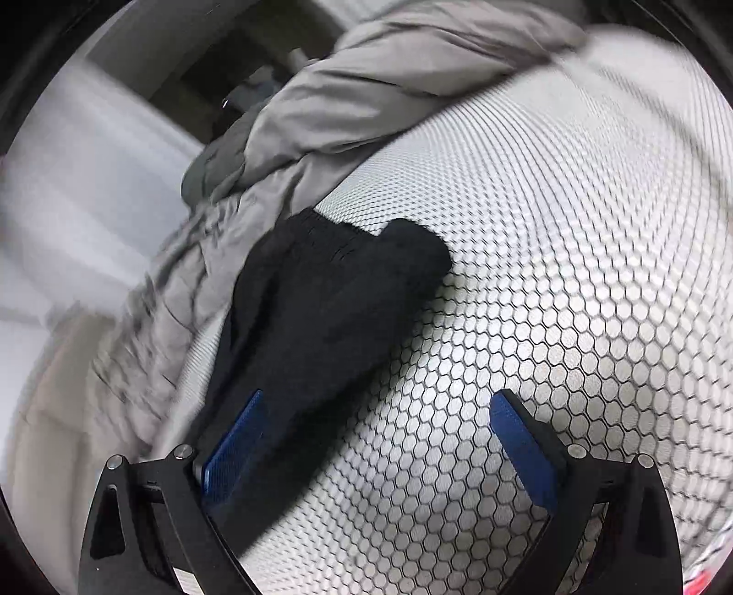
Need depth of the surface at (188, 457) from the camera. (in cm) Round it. 6 centimeters.
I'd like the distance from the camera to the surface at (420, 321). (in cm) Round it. 18 centimeters.
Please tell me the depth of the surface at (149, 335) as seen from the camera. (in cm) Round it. 65 centimeters.
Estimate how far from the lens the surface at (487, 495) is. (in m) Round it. 0.10 meters.
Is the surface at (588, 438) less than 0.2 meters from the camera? Yep.
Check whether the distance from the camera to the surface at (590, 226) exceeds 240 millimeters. Nope.
